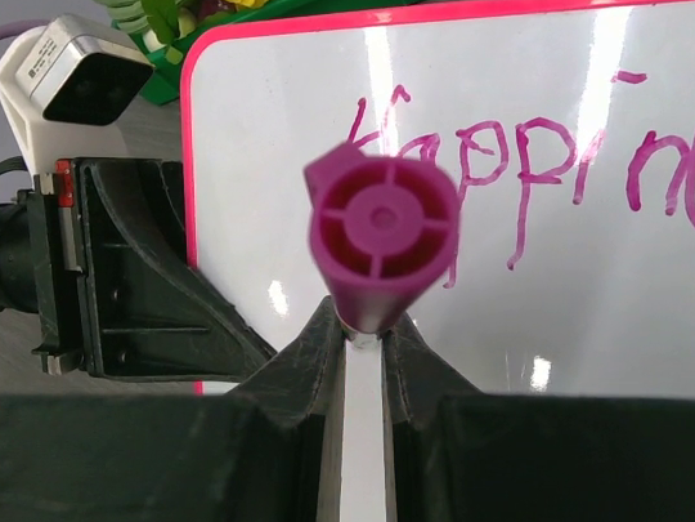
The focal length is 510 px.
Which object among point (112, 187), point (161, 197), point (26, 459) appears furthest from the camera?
point (161, 197)

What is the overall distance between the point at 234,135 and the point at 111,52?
6.6 cm

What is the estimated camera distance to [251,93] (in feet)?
0.698

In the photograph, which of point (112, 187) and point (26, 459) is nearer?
point (26, 459)

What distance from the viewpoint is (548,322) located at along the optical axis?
165 millimetres

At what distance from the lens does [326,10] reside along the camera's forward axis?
42.7 centimetres

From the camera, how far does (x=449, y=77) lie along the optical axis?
0.167 m

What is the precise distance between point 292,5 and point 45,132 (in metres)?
0.257

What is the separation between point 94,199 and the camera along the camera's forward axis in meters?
0.228

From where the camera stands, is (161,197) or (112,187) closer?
(112,187)

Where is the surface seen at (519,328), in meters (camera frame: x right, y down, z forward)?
(0.059, 0.023, 0.171)

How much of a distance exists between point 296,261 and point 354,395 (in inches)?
2.45

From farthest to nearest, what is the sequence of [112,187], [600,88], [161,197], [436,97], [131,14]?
[131,14], [161,197], [112,187], [436,97], [600,88]

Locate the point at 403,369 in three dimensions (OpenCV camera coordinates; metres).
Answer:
(0.010, 0.020, 0.092)

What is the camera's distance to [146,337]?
0.796ft

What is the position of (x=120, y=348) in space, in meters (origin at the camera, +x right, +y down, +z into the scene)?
(-0.106, 0.041, 0.242)

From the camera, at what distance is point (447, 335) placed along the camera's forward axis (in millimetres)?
186

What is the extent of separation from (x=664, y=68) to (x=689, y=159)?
26 millimetres

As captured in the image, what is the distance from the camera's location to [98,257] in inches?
9.12

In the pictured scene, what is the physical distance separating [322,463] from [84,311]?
0.667 feet

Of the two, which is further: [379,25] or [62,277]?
[62,277]

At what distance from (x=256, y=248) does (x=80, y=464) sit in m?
0.197

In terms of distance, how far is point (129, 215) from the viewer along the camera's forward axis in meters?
0.230
